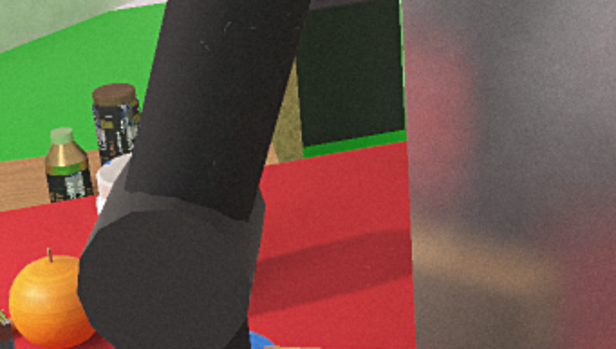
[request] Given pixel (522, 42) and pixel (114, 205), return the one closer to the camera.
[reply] pixel (114, 205)
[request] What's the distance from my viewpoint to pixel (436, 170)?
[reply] 738 mm
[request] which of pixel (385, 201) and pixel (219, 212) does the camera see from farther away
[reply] pixel (385, 201)
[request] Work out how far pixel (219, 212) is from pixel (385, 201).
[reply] 536 mm
